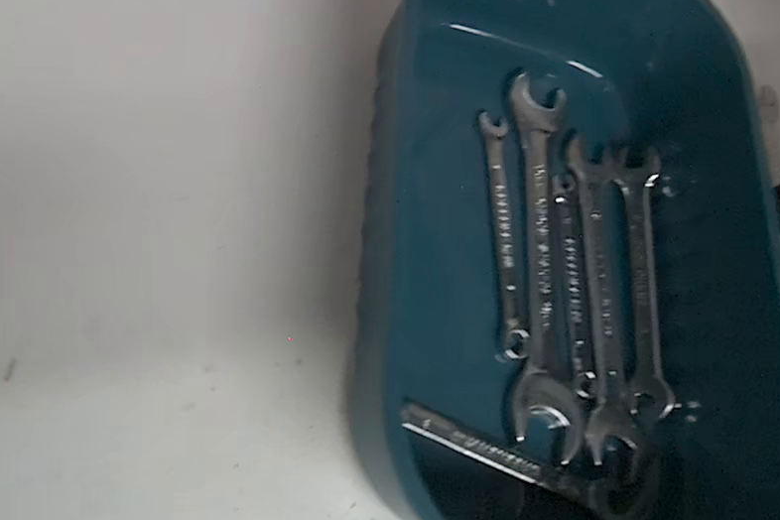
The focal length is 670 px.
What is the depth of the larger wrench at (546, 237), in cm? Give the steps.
True size ≈ 14.2 cm
Edge pixels: (546, 104), (546, 421)
Size in the image = 421 - 104 = 317 px
Depth = focal length · true size / size in the image = 670 · 14.2 / 317 = 30.0 cm
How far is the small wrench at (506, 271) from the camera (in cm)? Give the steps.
True size ≈ 10.6 cm
Edge pixels: (493, 117), (514, 358)
Size in the image = √((514 - 493)² + (358 - 117)²) = 242 px
Depth = focal length · true size / size in the image = 670 · 10.6 / 242 = 29.3 cm
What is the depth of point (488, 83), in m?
0.332
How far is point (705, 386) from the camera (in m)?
0.275
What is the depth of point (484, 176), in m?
0.313
